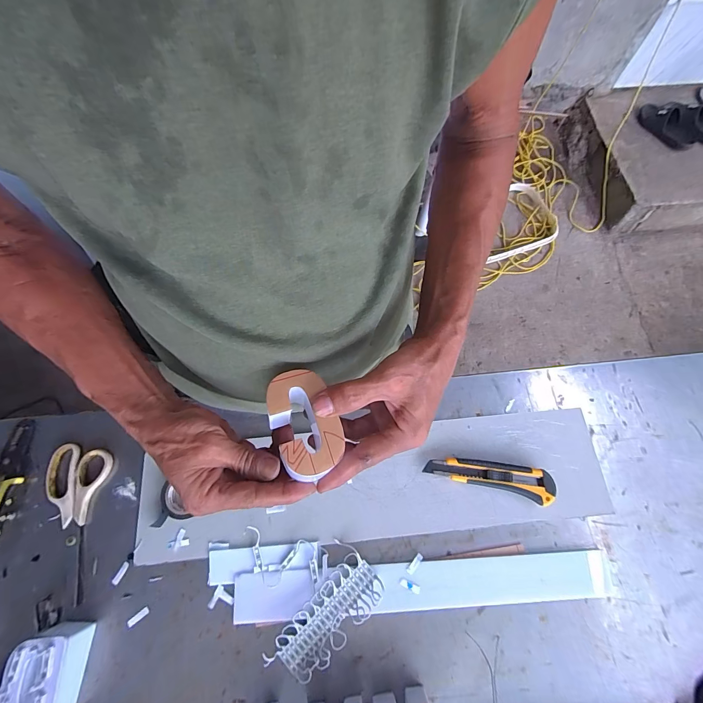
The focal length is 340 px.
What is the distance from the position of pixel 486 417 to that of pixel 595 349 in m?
1.15

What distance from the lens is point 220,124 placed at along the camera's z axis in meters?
0.17

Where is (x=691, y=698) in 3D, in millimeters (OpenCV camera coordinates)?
(379, 387, 376)

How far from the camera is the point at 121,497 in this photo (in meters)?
0.45

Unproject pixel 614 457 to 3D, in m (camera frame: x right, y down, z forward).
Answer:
(0.360, 0.145, 0.461)

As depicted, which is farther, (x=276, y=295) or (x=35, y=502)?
(x=35, y=502)

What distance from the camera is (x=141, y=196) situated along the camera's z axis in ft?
0.62

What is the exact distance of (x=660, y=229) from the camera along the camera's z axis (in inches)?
56.72

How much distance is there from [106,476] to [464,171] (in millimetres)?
560

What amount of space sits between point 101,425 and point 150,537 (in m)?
0.17

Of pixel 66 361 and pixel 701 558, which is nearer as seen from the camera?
pixel 66 361

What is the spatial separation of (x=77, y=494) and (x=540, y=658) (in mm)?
597

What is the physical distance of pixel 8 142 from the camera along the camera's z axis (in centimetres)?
16.5

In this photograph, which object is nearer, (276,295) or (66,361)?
(276,295)

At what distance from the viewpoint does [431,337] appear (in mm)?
281

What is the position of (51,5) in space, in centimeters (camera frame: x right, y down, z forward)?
(-10.5, -12.1, 11.8)

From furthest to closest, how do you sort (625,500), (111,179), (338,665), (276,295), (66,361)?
(625,500), (338,665), (66,361), (276,295), (111,179)

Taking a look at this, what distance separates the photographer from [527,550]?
0.43 metres

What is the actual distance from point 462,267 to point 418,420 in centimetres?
14.3

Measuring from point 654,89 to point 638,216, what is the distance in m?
0.63

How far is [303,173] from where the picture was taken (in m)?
0.19

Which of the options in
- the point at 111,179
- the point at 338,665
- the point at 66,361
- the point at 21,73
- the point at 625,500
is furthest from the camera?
the point at 625,500

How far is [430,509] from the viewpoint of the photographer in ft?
1.43
